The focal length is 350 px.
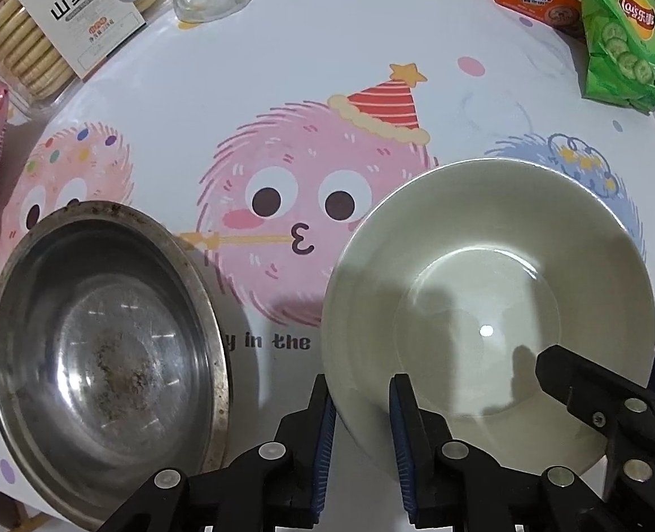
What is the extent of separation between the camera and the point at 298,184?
0.216 m

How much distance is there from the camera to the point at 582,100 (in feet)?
0.799

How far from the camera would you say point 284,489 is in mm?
65

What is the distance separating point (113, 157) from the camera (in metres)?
0.221

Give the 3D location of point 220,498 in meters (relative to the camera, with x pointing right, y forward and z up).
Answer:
(-0.025, 0.062, -0.050)

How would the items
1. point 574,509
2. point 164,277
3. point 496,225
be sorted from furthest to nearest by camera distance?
1. point 164,277
2. point 496,225
3. point 574,509

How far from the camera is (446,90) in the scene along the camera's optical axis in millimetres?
236

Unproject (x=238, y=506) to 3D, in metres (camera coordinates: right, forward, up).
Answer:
(-0.019, 0.055, -0.046)

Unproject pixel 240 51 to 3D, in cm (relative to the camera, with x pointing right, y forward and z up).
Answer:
(-7.6, 24.1, 17.7)

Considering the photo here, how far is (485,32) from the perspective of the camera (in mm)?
255

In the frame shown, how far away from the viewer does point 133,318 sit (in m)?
0.194

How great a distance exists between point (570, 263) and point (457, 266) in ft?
0.165

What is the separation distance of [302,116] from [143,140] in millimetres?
120

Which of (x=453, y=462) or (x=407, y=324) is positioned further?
(x=407, y=324)

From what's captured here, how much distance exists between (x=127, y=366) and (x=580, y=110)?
16.68 inches

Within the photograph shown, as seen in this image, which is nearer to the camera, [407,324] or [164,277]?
[407,324]

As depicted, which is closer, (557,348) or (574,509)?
(574,509)

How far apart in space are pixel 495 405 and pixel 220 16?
36.2 centimetres

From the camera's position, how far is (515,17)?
0.265m

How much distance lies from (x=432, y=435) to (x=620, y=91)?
0.371 meters

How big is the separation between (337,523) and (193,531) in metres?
0.159

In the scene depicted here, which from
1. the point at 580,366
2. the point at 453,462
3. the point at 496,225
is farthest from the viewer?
the point at 496,225

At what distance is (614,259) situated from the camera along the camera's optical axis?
0.095 meters
